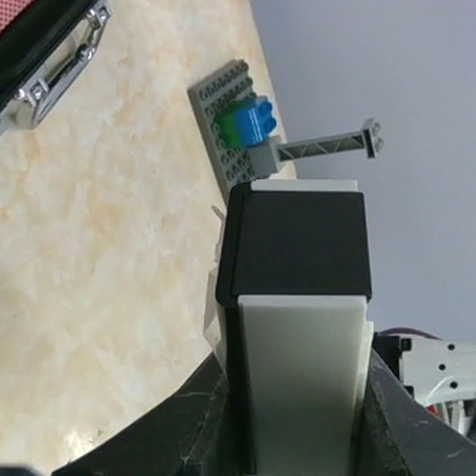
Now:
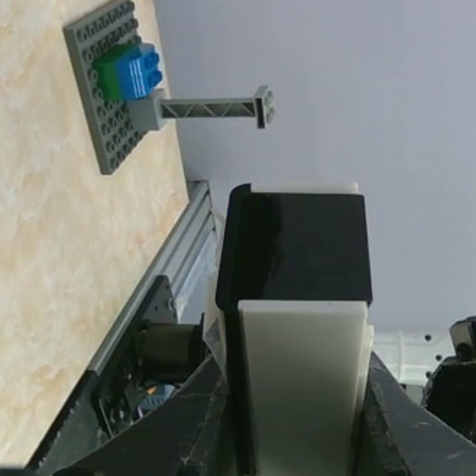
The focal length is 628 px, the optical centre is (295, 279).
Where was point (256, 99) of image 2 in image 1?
[364, 131]
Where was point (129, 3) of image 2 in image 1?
[243, 64]
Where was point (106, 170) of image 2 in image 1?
hidden
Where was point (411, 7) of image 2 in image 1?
out of view
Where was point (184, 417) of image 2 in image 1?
on the gripper
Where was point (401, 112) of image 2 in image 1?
out of view
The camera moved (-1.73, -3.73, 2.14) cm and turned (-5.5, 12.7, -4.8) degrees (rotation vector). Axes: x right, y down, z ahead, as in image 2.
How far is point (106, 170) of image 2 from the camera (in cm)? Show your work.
In image 1: hidden, so can't triangulate
Depth ≈ 56.8 cm
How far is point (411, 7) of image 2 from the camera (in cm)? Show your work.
In image 1: out of view, so can't triangulate
Depth ≈ 71.0 cm
